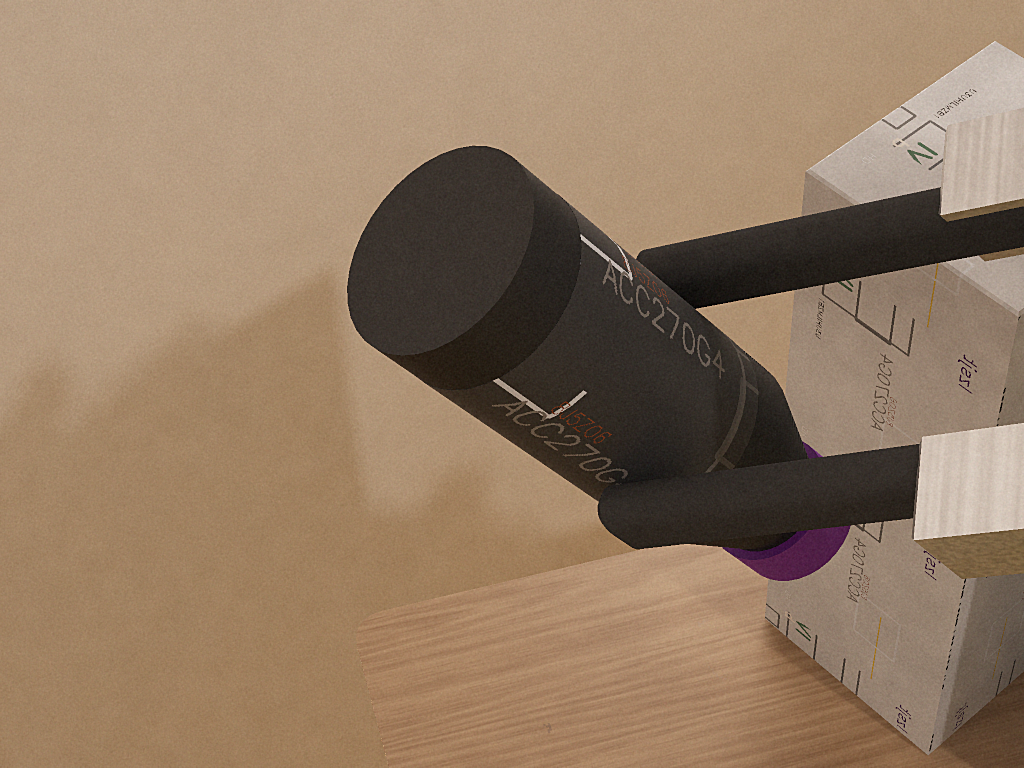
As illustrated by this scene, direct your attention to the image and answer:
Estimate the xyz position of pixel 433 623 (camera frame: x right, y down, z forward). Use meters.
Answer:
(-0.026, 0.078, 0.713)

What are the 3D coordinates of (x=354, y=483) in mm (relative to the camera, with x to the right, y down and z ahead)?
(-80, 50, 1100)

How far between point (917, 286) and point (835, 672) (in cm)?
18.5

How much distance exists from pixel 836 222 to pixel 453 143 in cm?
56.6

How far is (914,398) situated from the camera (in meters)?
0.574

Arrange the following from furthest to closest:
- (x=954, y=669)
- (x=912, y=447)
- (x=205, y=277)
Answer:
(x=205, y=277), (x=954, y=669), (x=912, y=447)

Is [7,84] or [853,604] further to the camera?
[7,84]

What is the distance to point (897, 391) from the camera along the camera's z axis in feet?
1.899

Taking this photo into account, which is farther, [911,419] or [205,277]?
[205,277]

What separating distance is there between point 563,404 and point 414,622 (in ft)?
1.034

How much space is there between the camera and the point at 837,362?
0.594 meters

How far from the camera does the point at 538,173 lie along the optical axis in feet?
3.363

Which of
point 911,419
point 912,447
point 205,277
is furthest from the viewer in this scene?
point 205,277

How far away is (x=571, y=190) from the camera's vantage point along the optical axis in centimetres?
104.7

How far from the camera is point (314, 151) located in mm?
931

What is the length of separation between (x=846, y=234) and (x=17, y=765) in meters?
0.771

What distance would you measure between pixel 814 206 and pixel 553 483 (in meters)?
0.652

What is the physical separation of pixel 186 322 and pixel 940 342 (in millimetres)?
474

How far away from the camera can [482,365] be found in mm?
397

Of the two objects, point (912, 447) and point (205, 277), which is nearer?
point (912, 447)

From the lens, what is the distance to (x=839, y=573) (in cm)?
65.5

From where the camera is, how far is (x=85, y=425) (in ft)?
3.149

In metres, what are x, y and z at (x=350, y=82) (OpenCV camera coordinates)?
(-0.068, -0.127, 0.916)
